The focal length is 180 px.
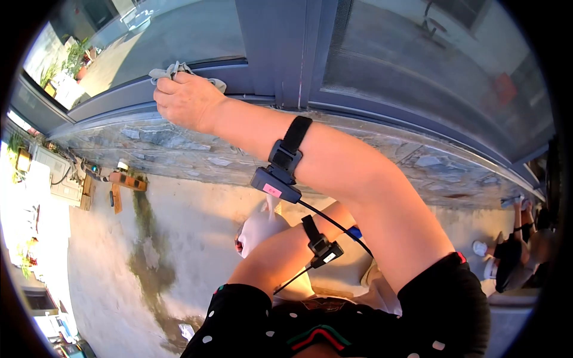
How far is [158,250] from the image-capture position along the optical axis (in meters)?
0.830

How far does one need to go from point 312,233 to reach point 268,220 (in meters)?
0.105

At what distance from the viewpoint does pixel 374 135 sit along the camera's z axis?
0.974 feet

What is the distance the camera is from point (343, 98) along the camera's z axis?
0.264m

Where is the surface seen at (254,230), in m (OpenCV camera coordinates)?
(-0.055, 0.105, 0.378)

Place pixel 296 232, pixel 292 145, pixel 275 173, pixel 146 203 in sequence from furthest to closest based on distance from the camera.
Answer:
pixel 146 203
pixel 296 232
pixel 275 173
pixel 292 145

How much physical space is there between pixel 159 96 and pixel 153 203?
0.924 m

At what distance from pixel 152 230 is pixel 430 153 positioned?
1262 millimetres

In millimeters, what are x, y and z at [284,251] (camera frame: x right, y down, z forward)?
(8, 133, 328)

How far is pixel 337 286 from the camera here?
774 mm

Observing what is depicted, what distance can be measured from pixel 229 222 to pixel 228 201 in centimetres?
10.7

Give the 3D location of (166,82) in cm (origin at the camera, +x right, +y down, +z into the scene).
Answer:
(-16.8, -14.5, 20.3)

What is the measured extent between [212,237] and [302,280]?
0.580m

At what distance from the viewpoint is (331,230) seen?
33.5 cm

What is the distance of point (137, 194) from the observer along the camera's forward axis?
91.4 centimetres

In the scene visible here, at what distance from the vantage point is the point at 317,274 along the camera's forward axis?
2.583 feet

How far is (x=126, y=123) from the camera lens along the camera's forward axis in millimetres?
341

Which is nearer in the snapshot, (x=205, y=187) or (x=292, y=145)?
(x=292, y=145)

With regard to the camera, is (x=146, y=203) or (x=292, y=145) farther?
(x=146, y=203)

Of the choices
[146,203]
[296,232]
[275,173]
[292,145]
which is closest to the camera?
[292,145]

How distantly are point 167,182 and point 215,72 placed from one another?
882 millimetres

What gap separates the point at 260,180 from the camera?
248 millimetres
